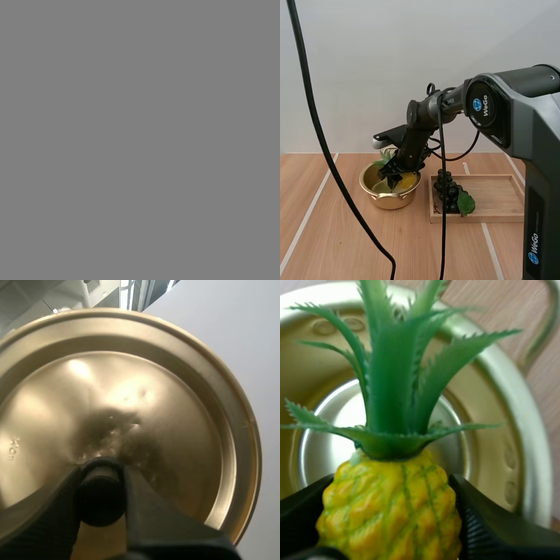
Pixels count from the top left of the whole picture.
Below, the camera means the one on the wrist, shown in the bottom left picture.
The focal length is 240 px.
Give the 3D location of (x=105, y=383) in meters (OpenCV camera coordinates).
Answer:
(-0.022, -0.023, 0.153)

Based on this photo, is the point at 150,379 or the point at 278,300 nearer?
the point at 150,379

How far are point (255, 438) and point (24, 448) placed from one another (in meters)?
0.149

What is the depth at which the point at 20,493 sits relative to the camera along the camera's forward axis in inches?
5.99

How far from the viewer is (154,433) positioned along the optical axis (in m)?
0.158

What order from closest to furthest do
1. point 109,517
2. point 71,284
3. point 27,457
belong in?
point 109,517
point 27,457
point 71,284

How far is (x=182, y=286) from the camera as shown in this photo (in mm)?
384

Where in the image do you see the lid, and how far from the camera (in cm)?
(115,397), 15.4 cm

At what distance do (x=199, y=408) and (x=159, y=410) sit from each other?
0.089 feet

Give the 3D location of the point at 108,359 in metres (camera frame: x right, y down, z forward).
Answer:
(-0.020, -0.039, 0.154)

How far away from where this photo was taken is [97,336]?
148 millimetres

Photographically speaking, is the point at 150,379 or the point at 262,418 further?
the point at 262,418

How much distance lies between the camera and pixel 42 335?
0.144 m

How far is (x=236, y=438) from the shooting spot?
0.157m

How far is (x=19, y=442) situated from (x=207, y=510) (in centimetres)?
13.3

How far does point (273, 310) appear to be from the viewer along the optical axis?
0.411 m

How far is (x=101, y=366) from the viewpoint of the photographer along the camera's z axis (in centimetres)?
15.3

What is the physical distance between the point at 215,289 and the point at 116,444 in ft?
1.171
